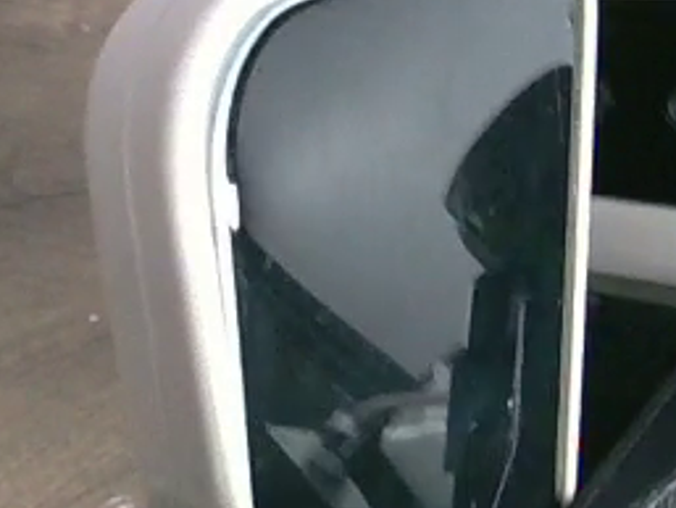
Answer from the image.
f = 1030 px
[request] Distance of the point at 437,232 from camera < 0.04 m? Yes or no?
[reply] no
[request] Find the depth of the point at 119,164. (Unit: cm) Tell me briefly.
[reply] The range from the camera to the point at 119,164 is 7.5 cm.
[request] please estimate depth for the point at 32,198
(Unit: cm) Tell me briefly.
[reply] The camera is separated from the point at 32,198 by 40.2 cm.
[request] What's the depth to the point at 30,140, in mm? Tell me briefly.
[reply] The point at 30,140 appears at a camera distance of 409 mm.
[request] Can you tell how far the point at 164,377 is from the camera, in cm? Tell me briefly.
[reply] The point at 164,377 sits 7.8 cm from the camera.
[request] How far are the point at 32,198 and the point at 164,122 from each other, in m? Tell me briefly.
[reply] The point at 32,198 and the point at 164,122 are 0.348 m apart.
